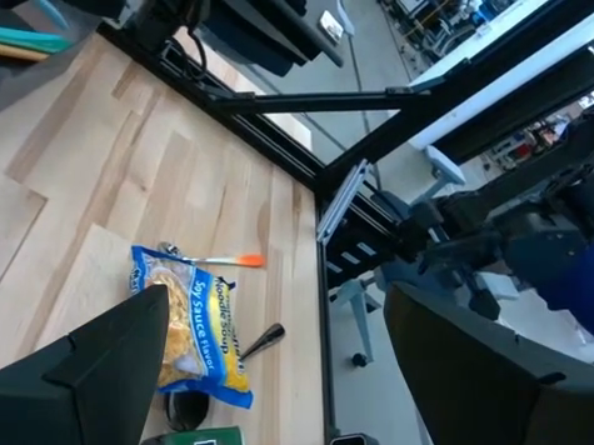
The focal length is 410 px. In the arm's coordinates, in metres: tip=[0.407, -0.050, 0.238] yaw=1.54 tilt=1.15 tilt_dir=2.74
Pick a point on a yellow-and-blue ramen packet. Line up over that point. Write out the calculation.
Yellow-and-blue ramen packet: at (203, 366)
Going straight down, the gripper lands at: (11, 444)
Error right in the picture ≈ 0.115 m
Error up in the picture ≈ 0.065 m
Picture right, in the arm's axes = (cos(yaw), sin(yaw)) = (cos(1.54), sin(1.54)) = (0.031, 1.000)
Picture up, in the arm's axes = (-sin(yaw), cos(yaw)) = (-1.000, 0.031)
Move = error right × picture right + error up × picture up = 0.115 × (0.031, 1.000) + 0.065 × (-1.000, 0.031) = (-0.061, 0.117) m
New position = tip + move = (0.407, -0.050) + (-0.061, 0.117) = (0.346, 0.067) m
Length of the move = √((-0.061)² + 0.117²) = 0.132 m
Lined up to begin with (within 0.02 m)? 0.132 ≥ 0.02, so no
